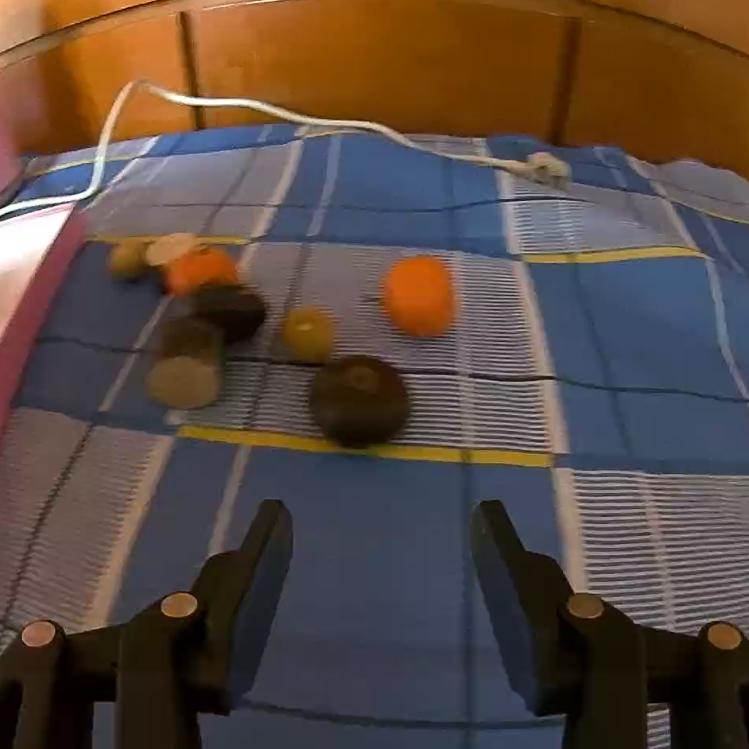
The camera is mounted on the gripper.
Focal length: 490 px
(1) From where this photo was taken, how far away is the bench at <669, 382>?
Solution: I'd say 22.9 cm.
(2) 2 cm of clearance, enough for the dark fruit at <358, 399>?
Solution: no
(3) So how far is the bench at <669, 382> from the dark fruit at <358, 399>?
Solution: I'd say 16.7 cm.
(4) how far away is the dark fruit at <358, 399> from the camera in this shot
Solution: Somewhere near 19.2 cm.
